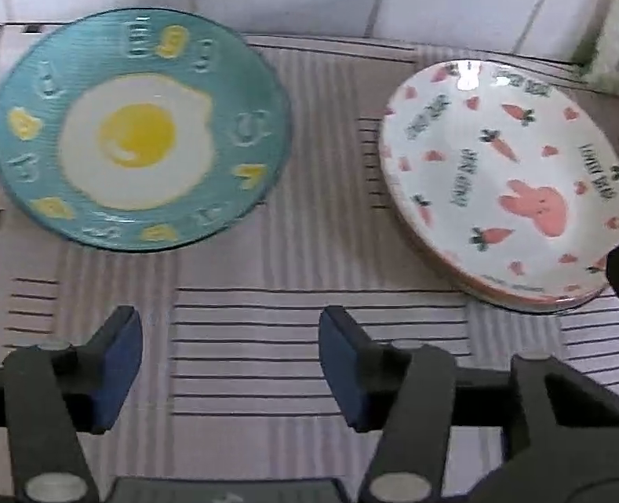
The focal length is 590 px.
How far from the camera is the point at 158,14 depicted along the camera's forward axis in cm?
38.8

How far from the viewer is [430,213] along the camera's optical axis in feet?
1.26

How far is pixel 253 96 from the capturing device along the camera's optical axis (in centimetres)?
39.5

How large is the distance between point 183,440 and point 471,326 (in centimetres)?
19.5

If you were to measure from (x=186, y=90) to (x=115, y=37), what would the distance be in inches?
2.57

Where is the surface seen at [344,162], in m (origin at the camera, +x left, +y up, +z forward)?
(-0.026, 0.062, 0.412)

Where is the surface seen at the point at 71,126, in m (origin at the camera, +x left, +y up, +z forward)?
(0.162, 0.084, 0.368)

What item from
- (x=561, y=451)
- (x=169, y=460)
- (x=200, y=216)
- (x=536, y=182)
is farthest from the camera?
(x=536, y=182)

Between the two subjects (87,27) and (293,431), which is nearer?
(293,431)

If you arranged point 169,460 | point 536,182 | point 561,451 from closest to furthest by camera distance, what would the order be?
1. point 561,451
2. point 169,460
3. point 536,182

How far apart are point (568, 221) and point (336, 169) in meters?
0.18

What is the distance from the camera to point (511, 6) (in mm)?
429

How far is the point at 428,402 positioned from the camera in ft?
0.28

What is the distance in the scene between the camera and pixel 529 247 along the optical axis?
38.8cm

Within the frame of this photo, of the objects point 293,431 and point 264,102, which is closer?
point 293,431

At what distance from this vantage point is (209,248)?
0.36 m

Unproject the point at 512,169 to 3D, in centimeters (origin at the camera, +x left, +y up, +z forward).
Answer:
(-15.3, 5.7, 41.7)

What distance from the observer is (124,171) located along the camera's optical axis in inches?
14.57

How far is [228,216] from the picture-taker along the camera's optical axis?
1.170ft

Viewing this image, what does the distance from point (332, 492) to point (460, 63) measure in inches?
16.73

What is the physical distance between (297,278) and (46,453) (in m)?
0.30

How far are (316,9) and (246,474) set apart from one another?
330 mm

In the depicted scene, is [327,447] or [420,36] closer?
[327,447]
